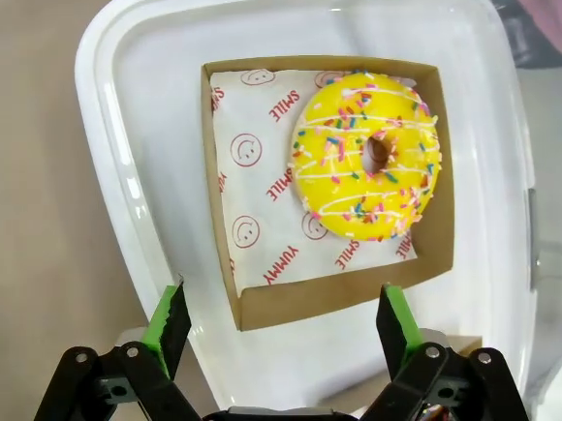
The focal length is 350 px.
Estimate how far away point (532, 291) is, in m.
0.267
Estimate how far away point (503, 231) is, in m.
0.259
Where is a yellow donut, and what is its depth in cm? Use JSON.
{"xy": [362, 205], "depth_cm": 17.4}
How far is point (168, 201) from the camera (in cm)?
17.3
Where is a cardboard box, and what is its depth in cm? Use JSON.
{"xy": [304, 299], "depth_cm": 18.6}
